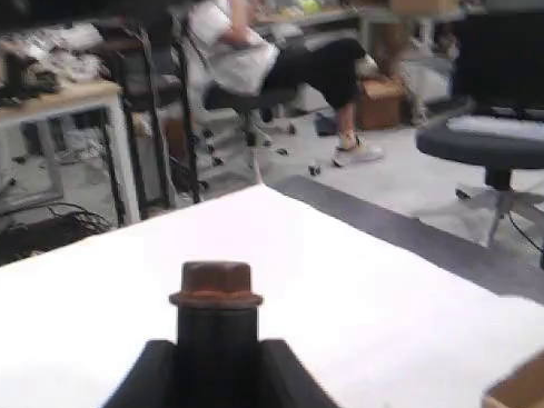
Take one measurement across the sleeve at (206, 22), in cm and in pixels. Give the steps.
Physical size ~ 14.1 cm
Opposite edges: (194, 35), (220, 9)
Size in the image = sqrt((220 - 194)**2 + (35 - 9)**2) = 37 px
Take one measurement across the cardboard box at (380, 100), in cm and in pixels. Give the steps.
Physical size ~ 28.1 cm
Opposite edges: (376, 129), (385, 78)
Size in the image = sqrt((385 - 376)**2 + (129 - 78)**2) = 52 px
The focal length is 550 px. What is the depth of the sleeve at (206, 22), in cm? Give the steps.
Depth = focal length * physical size / size in the image = 550 * 14.1 / 37 = 209.6 cm
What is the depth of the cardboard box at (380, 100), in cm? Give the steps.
Depth = focal length * physical size / size in the image = 550 * 28.1 / 52 = 297.2 cm
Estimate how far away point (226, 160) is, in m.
2.882
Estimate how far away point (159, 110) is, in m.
2.296
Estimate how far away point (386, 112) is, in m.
3.013
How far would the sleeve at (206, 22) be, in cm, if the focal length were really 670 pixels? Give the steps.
Depth = focal length * physical size / size in the image = 670 * 14.1 / 37 = 255.3 cm
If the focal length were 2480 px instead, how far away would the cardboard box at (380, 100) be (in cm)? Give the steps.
Depth = focal length * physical size / size in the image = 2480 * 28.1 / 52 = 1340.2 cm
